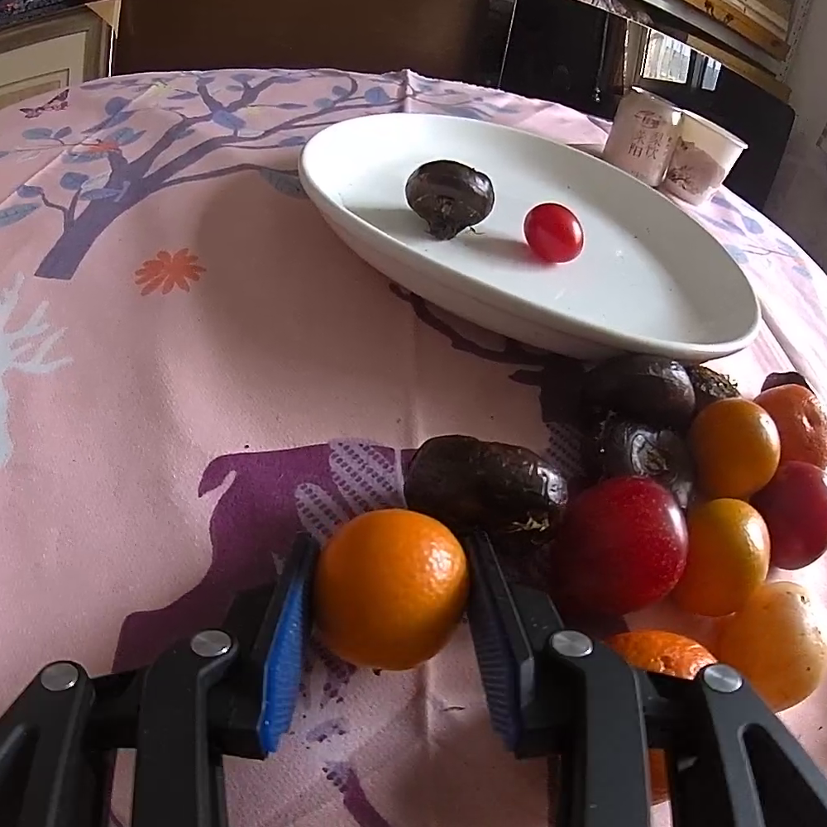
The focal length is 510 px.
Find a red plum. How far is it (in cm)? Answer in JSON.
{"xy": [619, 546], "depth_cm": 11.5}
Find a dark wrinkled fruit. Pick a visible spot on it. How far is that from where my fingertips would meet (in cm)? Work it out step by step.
Where the fingertips would meet: at (387, 555), depth ≈ 13.1 cm
Dark wrinkled fruit: at (483, 481), depth ≈ 12.0 cm
Ahead = object depth − fingertip depth = 12.0 − 13.1 = -1.1 cm
Right of the fingertips ≈ 2.3 cm
Down from the fingertips ≈ -2.1 cm
Straight-line distance = √(ahead² + right² + down²) = √((-1.1)² + 2.3² + (-2.1)²) = 3.3 cm
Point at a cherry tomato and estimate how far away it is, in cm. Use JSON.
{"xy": [552, 233], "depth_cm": 22.9}
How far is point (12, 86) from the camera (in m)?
0.692
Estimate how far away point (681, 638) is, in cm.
11.2
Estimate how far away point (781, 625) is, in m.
0.105
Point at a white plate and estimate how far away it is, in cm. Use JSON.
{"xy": [635, 310], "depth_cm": 22.9}
